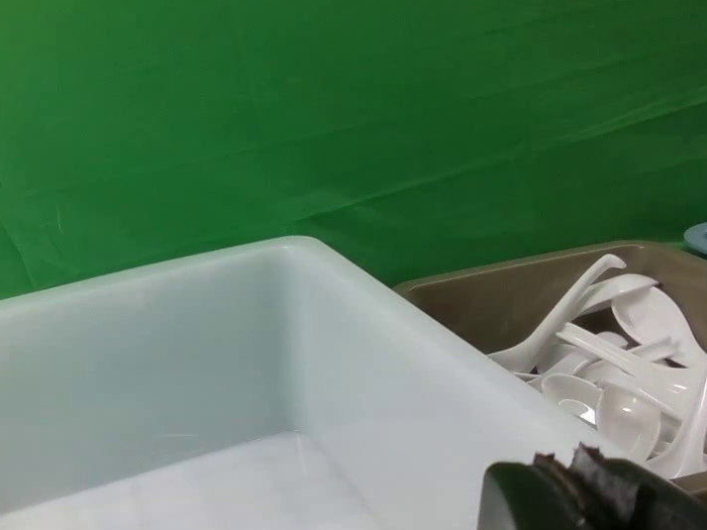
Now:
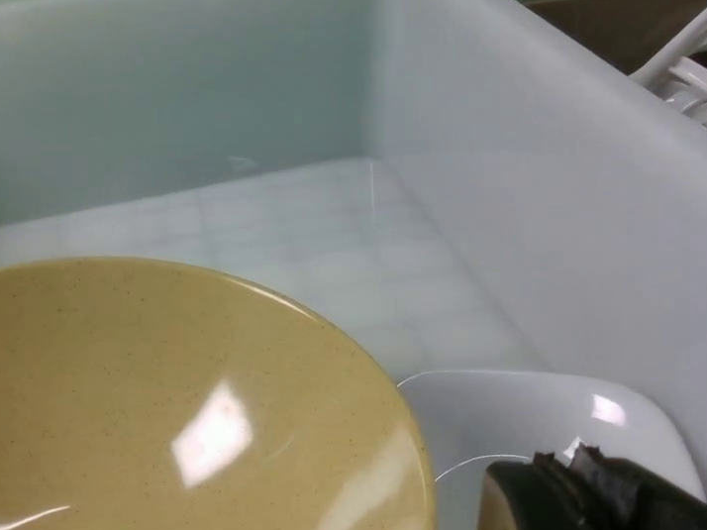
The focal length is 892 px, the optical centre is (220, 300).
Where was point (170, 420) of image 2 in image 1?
out of view
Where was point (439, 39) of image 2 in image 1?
[343, 330]
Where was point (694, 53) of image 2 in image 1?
[576, 317]
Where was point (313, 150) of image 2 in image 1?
[242, 429]
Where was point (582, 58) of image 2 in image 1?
[465, 353]
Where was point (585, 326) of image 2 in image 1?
out of view
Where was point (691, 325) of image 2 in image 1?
out of view
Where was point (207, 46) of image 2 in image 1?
[134, 346]
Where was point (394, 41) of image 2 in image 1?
[305, 329]
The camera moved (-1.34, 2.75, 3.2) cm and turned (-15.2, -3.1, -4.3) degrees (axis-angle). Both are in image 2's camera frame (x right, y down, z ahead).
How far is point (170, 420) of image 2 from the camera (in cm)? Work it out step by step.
In image 1: out of view, so can't triangulate
Depth by eye ~ 36.9 cm
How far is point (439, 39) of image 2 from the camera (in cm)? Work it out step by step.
In image 1: (343, 330)
Lens distortion: small
Without the rotation = (343, 330) rotated by (15.2, 3.1, 4.3) degrees = (403, 100)
Shift in y = 100 - 39 = 61 px
Pixels from centre = 100 - 300 = -200 px
Depth = (focal length * move down - pixels from centre * move ahead) / shift = (892 * 2.75 - (-200) * 3.2) / 61 = (2453 - (-640)) / 61 = 3093 / 61 = 50.7 cm
